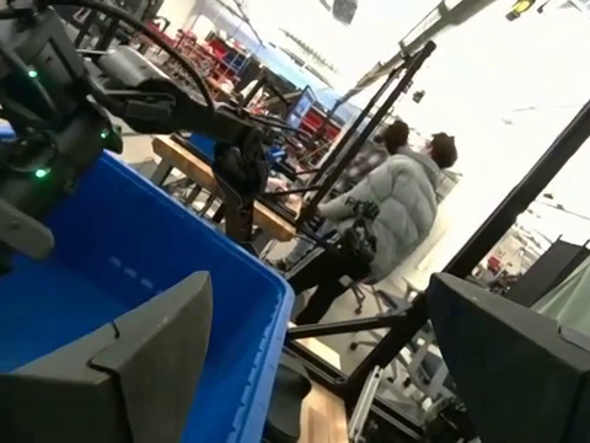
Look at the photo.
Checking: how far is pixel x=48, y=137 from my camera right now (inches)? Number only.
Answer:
12
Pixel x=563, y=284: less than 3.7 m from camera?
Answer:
Yes
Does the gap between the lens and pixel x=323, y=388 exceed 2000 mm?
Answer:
No
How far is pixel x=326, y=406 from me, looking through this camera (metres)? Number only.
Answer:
0.85
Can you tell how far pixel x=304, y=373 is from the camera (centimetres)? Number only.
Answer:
80
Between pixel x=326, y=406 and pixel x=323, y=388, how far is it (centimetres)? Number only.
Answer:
6
